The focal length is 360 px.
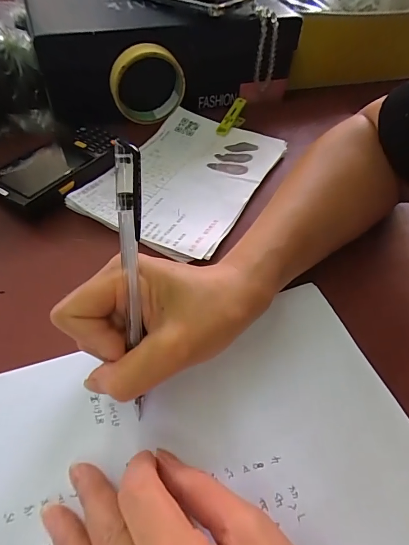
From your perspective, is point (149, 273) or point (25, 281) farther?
point (25, 281)

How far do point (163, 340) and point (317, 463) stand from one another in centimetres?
11.9

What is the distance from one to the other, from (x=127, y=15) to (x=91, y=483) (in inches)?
20.36

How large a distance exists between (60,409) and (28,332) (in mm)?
71

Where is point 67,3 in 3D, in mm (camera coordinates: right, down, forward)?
(-187, -367, 488)

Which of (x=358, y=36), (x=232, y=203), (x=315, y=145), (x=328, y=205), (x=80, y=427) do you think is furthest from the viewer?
(x=358, y=36)

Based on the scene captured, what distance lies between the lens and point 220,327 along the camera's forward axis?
0.208m

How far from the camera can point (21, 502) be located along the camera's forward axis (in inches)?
7.82

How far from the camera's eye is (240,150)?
418 mm

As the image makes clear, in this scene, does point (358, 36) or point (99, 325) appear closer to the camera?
point (99, 325)

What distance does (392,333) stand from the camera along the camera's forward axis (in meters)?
0.280

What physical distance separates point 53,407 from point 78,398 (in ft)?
0.051

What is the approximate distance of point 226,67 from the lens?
0.467 m

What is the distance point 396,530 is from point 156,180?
33.7cm

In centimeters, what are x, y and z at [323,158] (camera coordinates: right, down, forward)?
(9.9, -9.6, 30.3)

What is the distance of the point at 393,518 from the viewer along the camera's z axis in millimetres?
196

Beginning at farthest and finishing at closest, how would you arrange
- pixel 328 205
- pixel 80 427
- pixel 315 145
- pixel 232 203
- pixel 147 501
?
pixel 232 203 > pixel 315 145 > pixel 328 205 > pixel 80 427 > pixel 147 501

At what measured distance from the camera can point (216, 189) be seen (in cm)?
37.6

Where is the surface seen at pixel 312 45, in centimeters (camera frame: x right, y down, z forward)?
(14.4, -30.3, 48.3)

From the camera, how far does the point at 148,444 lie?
0.722 feet

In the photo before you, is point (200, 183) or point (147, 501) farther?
point (200, 183)

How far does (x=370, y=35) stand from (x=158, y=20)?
29.6 centimetres

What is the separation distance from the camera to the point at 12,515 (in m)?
0.194
